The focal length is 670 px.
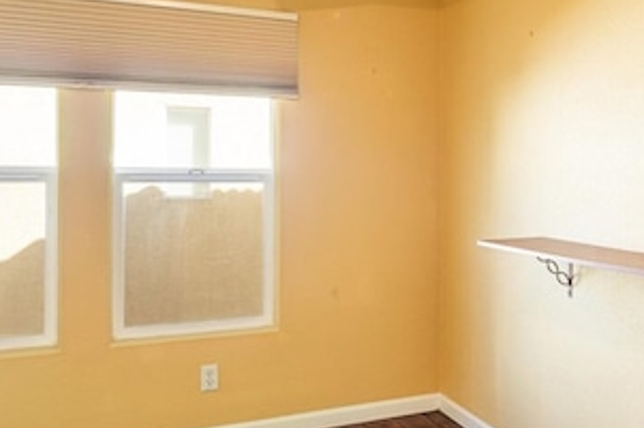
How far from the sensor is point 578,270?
2490 millimetres

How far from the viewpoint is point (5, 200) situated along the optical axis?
3.12 m

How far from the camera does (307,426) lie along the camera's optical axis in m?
3.43

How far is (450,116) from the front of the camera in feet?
11.7

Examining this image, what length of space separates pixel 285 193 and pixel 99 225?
0.85 metres

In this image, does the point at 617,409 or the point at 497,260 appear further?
the point at 497,260

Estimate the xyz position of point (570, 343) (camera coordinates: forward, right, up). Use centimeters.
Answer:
(255, 100, -52)

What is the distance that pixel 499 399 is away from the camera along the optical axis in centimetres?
307

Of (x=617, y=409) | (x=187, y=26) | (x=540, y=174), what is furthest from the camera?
(x=187, y=26)

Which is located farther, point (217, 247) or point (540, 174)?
point (217, 247)

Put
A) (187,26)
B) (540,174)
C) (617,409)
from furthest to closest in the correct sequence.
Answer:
(187,26), (540,174), (617,409)

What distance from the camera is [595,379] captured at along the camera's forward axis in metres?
2.39

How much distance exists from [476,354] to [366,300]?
646 mm

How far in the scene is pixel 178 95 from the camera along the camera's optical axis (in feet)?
10.8

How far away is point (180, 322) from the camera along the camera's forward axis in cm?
332

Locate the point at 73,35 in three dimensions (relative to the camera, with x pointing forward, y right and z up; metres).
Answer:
(3.12, -1.03, 0.75)

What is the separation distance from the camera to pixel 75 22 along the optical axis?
3119 mm

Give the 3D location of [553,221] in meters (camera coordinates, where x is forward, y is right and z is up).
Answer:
(2.67, 0.96, -0.03)

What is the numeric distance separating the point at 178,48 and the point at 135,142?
0.47m

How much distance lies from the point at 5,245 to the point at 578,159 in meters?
2.43

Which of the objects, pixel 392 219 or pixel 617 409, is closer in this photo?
pixel 617 409

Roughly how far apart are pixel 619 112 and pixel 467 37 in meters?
1.25

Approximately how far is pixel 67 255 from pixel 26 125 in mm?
579
